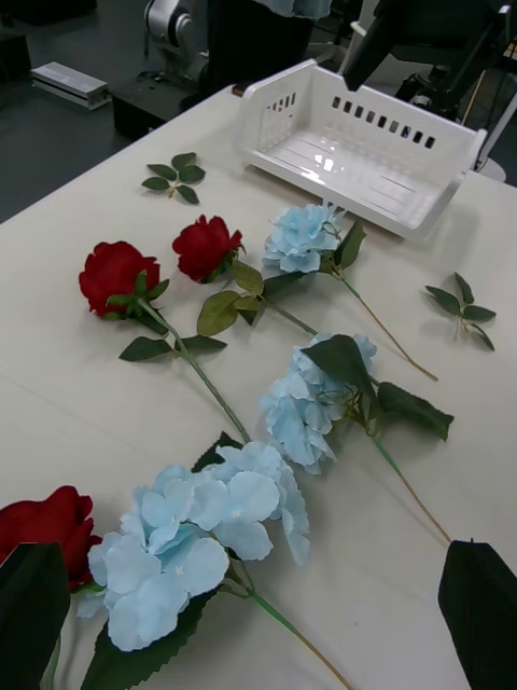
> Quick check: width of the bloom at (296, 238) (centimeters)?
My estimate is 7.9cm.
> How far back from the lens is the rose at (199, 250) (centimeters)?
Close to 51.3cm.
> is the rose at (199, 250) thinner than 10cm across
yes
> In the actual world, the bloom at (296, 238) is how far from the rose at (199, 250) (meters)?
~0.118m
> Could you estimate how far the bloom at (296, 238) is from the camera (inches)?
Close to 20.2in.
